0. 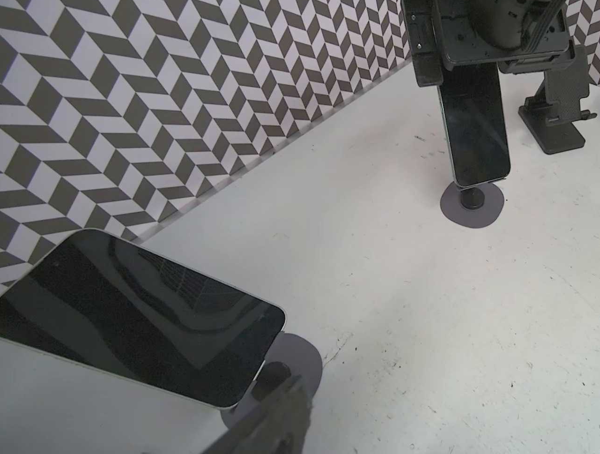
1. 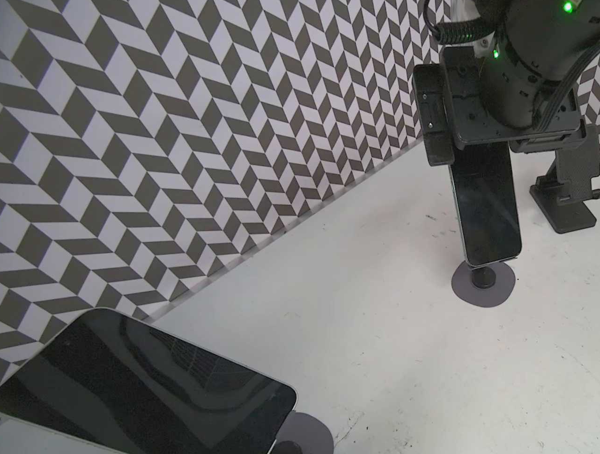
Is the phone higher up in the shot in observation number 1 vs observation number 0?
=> no
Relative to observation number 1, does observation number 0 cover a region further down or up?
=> down
